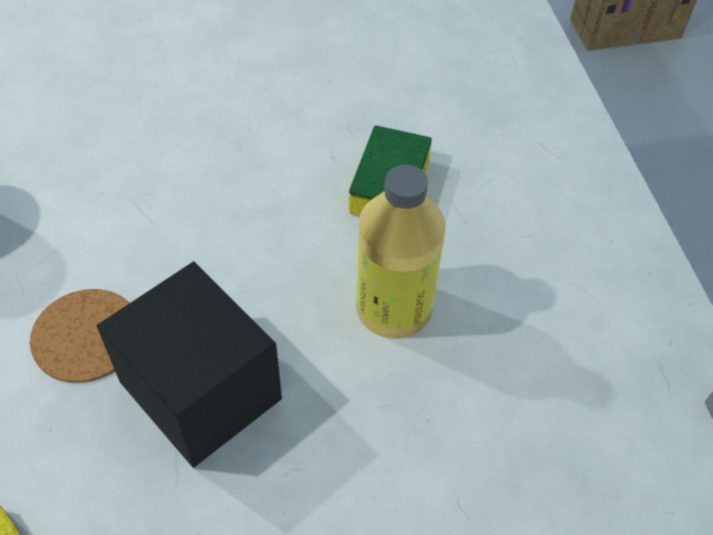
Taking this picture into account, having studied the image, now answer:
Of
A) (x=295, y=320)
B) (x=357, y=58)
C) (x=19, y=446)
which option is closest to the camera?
(x=19, y=446)

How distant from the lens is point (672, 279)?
0.766 metres

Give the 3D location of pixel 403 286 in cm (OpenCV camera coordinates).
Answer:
(3.5, 1.4, 66.4)

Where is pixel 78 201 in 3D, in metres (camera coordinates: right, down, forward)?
(-0.254, -0.060, 0.804)

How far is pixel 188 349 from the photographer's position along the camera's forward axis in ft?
2.018

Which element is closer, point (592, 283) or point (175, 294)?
point (175, 294)

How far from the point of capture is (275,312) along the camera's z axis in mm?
738

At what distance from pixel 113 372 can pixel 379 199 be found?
0.257m

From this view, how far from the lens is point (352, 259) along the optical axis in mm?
772

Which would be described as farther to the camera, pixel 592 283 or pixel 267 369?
pixel 592 283

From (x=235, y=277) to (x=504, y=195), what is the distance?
260mm

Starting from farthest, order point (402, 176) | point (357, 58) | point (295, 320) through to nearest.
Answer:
point (357, 58), point (295, 320), point (402, 176)

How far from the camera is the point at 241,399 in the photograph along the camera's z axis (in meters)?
0.638

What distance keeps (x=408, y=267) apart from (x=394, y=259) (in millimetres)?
15

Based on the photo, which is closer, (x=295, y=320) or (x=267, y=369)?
(x=267, y=369)

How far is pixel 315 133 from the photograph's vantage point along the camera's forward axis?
2.827 feet

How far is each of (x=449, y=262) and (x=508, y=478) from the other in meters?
0.202

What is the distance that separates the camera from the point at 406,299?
2.226 ft

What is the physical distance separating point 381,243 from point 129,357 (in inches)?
7.67

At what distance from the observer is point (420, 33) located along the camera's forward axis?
95.4cm

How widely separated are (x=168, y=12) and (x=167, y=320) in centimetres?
47.0

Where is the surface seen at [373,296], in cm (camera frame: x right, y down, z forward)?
(1.4, 2.3, 68.6)

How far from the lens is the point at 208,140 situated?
0.853 metres
